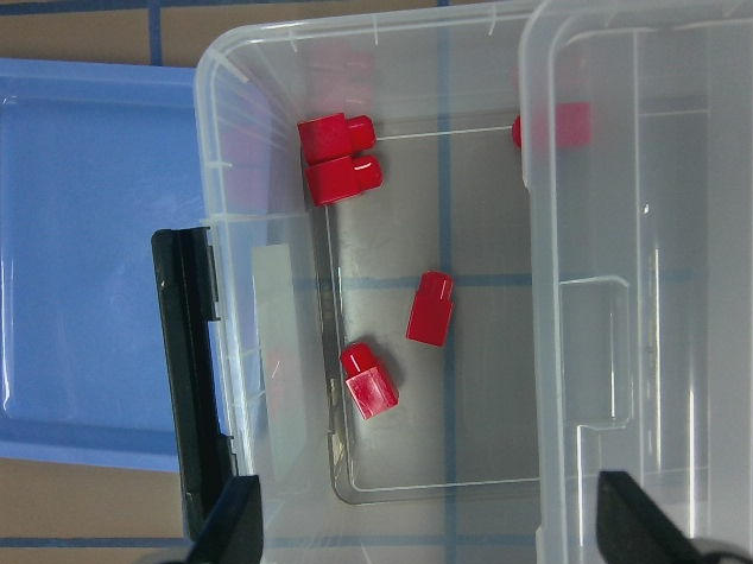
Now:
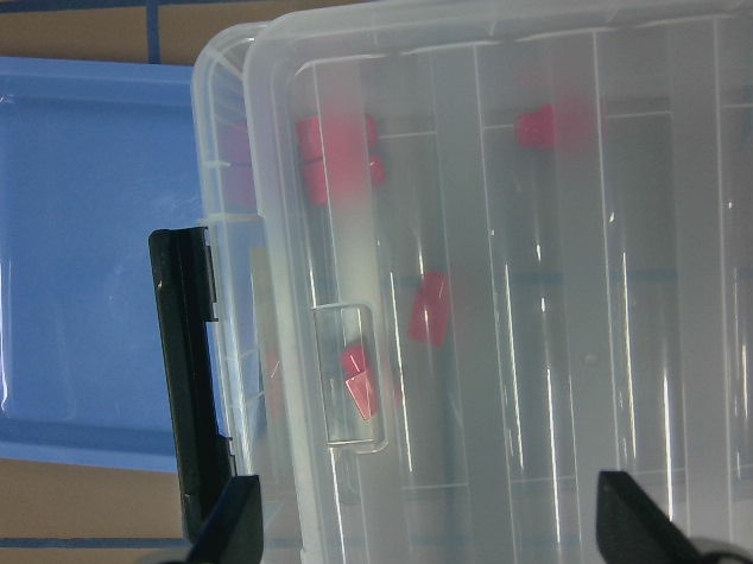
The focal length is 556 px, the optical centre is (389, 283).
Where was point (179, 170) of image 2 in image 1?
[181, 171]
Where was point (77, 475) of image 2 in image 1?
[79, 475]
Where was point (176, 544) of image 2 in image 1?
[177, 544]
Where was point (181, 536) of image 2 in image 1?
[182, 535]
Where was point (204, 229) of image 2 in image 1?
[207, 229]
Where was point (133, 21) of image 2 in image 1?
[135, 23]
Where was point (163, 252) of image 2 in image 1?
[165, 252]
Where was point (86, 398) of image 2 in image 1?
[87, 398]
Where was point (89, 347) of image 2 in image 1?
[91, 347]
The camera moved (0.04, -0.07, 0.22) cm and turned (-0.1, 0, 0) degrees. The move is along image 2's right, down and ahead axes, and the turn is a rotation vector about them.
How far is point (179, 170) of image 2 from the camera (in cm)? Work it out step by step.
Same point in image 1: (181, 171)
Lens distortion: small
Corrected for the turn = (181, 171) rotated by (0.1, 0, 0) degrees = (181, 170)
Shift in x = 181 - 179 = 2 px, too small to triangulate
Depth by eye ~ 47.8 cm
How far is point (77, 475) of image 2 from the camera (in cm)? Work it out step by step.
Same point in image 1: (79, 475)
Lens distortion: small
Corrected for the turn = (79, 475) rotated by (0.1, 0, 0) degrees = (79, 474)
Shift in x = 79 - 77 = 2 px, too small to triangulate
Depth by eye ~ 52.2 cm
